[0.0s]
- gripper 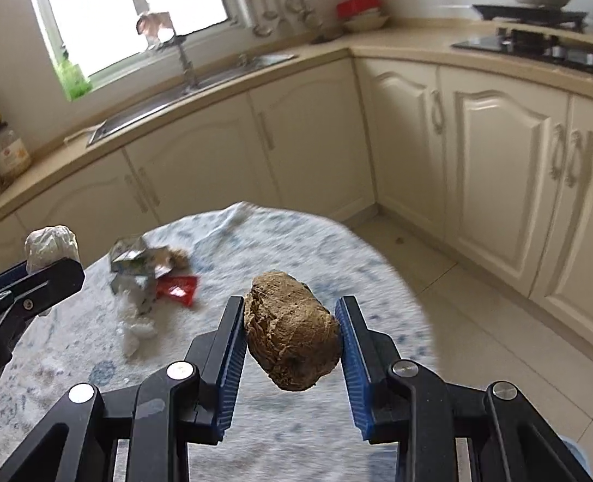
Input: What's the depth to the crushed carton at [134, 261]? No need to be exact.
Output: 38 centimetres
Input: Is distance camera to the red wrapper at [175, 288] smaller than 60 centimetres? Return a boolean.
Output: true
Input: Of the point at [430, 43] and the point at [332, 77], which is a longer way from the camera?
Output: the point at [332, 77]
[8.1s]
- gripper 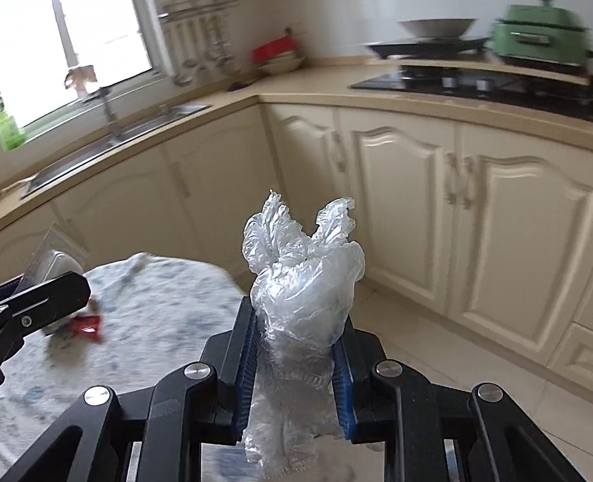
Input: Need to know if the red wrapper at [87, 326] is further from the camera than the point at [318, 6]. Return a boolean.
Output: false
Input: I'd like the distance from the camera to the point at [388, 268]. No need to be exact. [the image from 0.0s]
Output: 35 centimetres
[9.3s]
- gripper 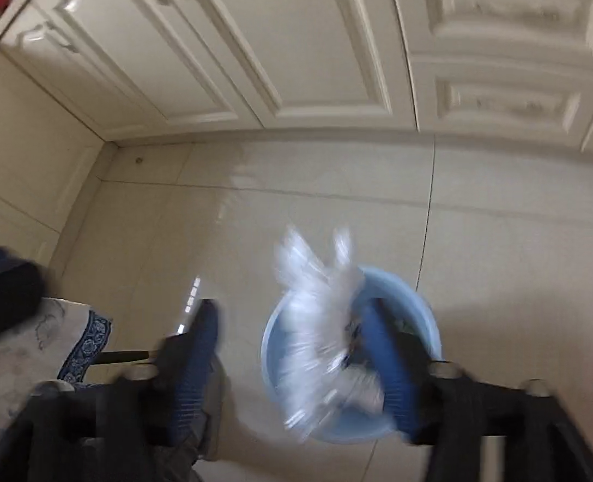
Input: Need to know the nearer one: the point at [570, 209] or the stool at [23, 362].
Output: the stool at [23, 362]
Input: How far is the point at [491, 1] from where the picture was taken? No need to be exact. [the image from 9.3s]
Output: 36 centimetres
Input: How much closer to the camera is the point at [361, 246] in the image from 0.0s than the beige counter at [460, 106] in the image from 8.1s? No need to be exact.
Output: 27 centimetres
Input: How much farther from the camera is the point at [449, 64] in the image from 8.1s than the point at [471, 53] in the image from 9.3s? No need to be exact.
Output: 24 centimetres
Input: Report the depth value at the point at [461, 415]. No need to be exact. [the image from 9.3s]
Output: 7 centimetres
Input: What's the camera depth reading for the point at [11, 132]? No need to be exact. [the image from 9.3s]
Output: 83 centimetres
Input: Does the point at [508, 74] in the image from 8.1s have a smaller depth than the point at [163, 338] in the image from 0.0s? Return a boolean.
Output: false
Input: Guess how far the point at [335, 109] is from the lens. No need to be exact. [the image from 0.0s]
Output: 118 centimetres
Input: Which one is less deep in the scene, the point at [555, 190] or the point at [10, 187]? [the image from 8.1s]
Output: the point at [555, 190]
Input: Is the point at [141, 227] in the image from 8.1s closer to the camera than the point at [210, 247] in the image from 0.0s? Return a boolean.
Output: false
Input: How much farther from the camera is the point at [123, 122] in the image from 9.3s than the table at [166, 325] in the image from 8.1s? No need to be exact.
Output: 64 centimetres
